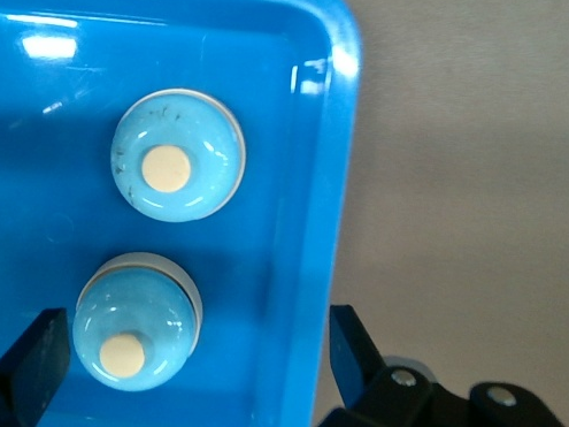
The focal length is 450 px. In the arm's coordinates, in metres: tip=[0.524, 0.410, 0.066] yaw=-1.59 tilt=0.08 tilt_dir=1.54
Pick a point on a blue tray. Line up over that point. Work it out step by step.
Blue tray: pixel (7, 55)
Going straight down, the gripper lands at: (215, 253)
Offset right in the image ≈ -0.105 m
Offset up in the image ≈ 0.102 m
Image right, in the arm's axes = (cos(yaw), sin(yaw)) = (cos(-1.59), sin(-1.59)) = (-0.019, -1.000)
Image up, in the arm's axes = (-sin(yaw), cos(yaw)) = (1.000, -0.019)
Move = offset right × image right + offset up × image up = -0.105 × (-0.019, -1.000) + 0.102 × (1.000, -0.019) = (0.104, 0.103) m
New position = tip + move = (0.524, 0.410) + (0.104, 0.103) = (0.628, 0.513) m
Length of the move = √(0.104² + 0.103²) = 0.146 m
Lined up to begin with (within 0.02 m)? 0.146 ≥ 0.02, so no
